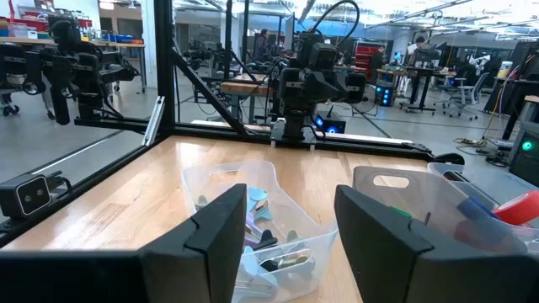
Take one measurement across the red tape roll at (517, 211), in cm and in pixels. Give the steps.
True span: about 4.1 cm
Edge pixels: (514, 197), (525, 222)
Span in the image = sqrt((525 - 514)^2 + (222 - 197)^2) = 27 px
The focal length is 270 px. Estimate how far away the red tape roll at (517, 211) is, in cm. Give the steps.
Depth = focal length * true span / span in the image = 270 * 4.1 / 27 = 41.0 cm
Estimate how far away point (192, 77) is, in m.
0.75
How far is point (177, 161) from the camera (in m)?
0.61
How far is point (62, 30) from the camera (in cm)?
68.7
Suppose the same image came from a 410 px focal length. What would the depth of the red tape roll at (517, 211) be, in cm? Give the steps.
Depth = focal length * true span / span in the image = 410 * 4.1 / 27 = 62.3 cm
